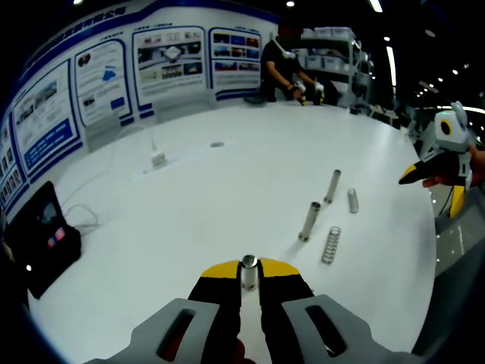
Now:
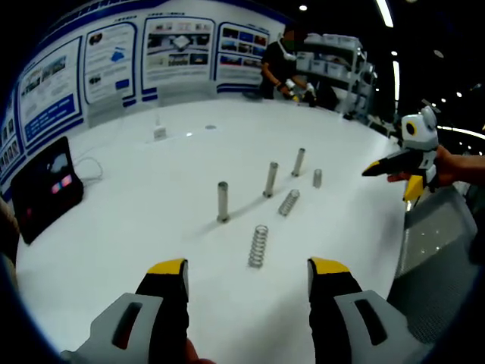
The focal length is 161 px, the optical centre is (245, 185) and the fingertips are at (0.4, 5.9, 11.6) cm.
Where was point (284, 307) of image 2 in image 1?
out of view
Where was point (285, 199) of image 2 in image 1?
[326, 242]
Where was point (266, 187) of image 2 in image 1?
[303, 229]
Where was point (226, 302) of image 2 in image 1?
out of view
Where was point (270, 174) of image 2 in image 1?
[309, 214]
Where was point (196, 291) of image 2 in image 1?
out of view
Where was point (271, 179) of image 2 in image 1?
[311, 220]
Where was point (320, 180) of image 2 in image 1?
[357, 202]
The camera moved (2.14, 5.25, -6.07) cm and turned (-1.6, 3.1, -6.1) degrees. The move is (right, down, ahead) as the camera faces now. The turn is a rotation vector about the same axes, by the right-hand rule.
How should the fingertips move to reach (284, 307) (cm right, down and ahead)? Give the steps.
Match in image 1: out of view, so can't triangulate
Depth: about 12.3 cm
Right of the camera: about 3.9 cm
Down from the camera: about 12.1 cm
From the fingertips = (right, down, depth) - fingertips = (3.9, 12.1, 12.3) - (0.4, 5.9, 11.6) = (3.5, 6.2, 0.7) cm
Between the fingers? no
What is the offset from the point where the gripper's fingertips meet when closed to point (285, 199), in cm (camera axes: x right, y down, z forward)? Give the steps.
Match in image 1: (326, 242)
Lens distortion: too large to triangulate
Depth: about 24.0 cm
Right of the camera: about 6.1 cm
Down from the camera: about 2.0 cm
From the fingertips = (right, down, depth) - fingertips = (6.1, 2.0, 24.0) - (0.4, 5.9, 11.6) = (5.7, -3.9, 12.4) cm
Between the fingers? no
